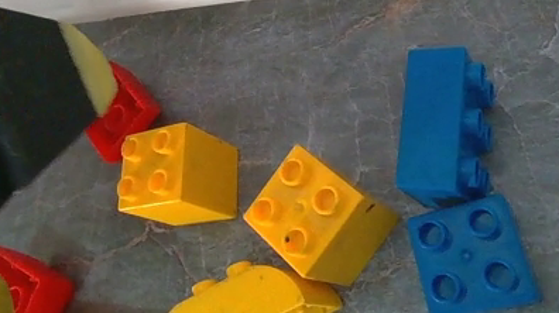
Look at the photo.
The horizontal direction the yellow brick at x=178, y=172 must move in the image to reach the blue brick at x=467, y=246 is right.
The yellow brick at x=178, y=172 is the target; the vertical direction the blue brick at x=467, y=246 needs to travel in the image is up.
